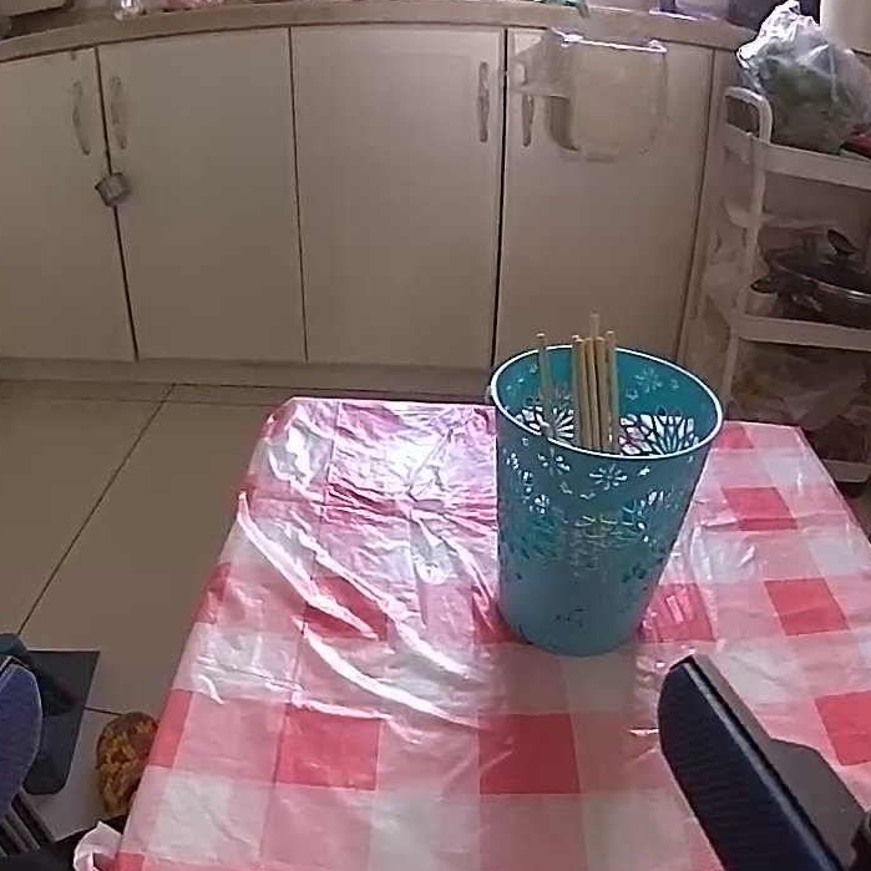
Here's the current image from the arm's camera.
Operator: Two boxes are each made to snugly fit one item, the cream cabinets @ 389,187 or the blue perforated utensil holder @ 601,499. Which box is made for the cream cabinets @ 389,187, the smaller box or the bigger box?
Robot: The bigger box
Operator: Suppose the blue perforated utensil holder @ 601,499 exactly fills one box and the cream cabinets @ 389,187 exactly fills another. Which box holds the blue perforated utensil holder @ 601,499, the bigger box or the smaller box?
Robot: The smaller box
